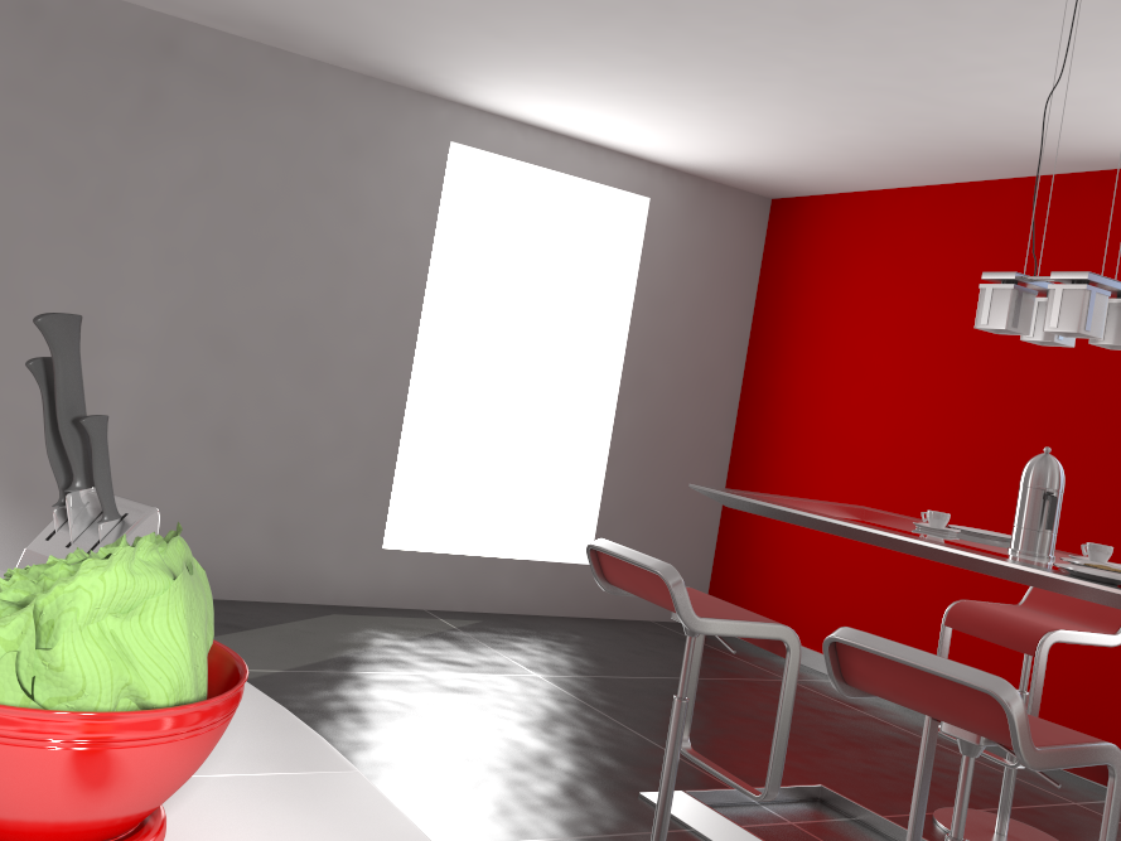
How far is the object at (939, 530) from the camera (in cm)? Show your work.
Edges: (914, 527), (959, 532)
Real size ~ 13.3 cm
Size in the image = sqrt((959 - 914)**2 + (532 - 527)**2) = 45 px
Focal length ~ 1120 px
Distance = focal length * real size / size in the image = 1120 * 13.3 / 45 = 331.0 cm
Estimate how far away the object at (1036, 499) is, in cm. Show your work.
Edges: (1048, 446), (1030, 561)
Real size ~ 30.4 cm
Size in the image = sqrt((1048 - 1030)**2 + (561 - 446)**2) = 116 px
Distance = focal length * real size / size in the image = 1120 * 30.4 / 116 = 293.5 cm
